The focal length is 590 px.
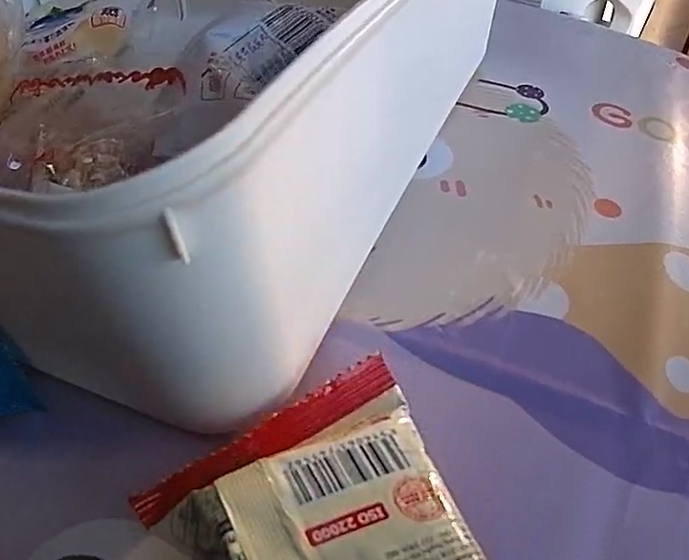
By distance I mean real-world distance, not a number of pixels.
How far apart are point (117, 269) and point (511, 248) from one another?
0.132 m

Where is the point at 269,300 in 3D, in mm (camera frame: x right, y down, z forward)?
(-14, 4, 110)

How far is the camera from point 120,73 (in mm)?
175

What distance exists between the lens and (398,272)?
0.582 feet

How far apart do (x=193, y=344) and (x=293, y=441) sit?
39 millimetres

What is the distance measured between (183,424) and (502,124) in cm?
17.1

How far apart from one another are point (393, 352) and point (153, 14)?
24.6cm

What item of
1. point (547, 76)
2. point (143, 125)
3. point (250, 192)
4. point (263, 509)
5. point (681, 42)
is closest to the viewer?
point (250, 192)

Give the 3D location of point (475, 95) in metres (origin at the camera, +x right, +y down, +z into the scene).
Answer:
(0.056, -0.084, 0.247)

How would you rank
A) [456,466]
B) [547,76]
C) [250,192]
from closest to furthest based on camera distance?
[250,192]
[456,466]
[547,76]

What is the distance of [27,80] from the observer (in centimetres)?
17.4

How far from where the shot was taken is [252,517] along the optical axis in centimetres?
10.8

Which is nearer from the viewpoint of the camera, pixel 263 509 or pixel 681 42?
pixel 263 509

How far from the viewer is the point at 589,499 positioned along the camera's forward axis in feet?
0.416

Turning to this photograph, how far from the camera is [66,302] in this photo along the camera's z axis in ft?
0.325

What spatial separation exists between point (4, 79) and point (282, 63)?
0.315 ft

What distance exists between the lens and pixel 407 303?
169 mm

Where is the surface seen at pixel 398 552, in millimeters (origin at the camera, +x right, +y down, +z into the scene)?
(10, 52, 103)

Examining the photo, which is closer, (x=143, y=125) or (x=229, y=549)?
(x=229, y=549)

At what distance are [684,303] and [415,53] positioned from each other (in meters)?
0.113

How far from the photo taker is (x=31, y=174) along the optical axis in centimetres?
16.8

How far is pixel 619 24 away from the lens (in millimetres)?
499
